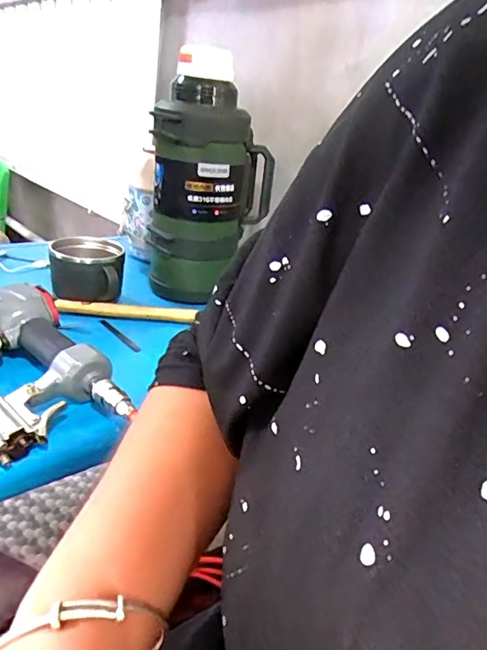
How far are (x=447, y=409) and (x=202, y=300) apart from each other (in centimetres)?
64.2

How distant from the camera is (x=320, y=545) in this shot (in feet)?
0.512

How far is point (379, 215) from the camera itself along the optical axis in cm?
19.1

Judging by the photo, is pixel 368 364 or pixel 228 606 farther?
pixel 228 606

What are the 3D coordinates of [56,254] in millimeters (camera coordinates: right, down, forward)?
(-267, -100, 673)

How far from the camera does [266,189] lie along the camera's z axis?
0.797 metres

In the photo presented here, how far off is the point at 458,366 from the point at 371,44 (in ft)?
2.137

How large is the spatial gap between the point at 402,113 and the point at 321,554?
171 millimetres

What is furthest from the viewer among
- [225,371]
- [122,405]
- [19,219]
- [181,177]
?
[19,219]

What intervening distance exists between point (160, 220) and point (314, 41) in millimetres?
362

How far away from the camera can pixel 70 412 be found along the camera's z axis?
45.8cm

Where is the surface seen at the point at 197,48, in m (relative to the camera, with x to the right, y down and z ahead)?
(-0.080, -0.487, 0.829)

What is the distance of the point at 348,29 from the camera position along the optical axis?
68.1 centimetres

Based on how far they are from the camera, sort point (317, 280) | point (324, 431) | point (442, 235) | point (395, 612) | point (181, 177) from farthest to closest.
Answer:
point (181, 177), point (317, 280), point (324, 431), point (442, 235), point (395, 612)

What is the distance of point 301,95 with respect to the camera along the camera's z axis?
2.552 feet

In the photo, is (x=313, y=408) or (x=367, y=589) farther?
(x=313, y=408)

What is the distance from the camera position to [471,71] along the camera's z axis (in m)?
0.175

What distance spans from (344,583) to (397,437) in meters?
0.046

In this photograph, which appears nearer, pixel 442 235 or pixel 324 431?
pixel 442 235

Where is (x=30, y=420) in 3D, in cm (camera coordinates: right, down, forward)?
(-18.2, 8.1, 40.4)

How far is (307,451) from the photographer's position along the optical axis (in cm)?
18.6

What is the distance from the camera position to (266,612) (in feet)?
0.564

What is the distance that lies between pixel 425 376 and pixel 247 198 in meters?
0.690
